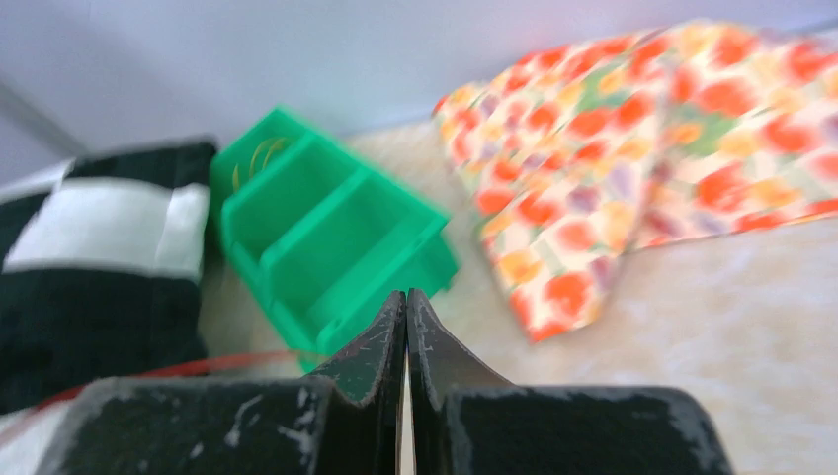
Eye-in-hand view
Is the orange-flowered cloth at (647,139) within a radius of 60 cm around the gripper fingertips? Yes
the green compartment bin at (333,241) less than 10 cm from the end effector fingertips No
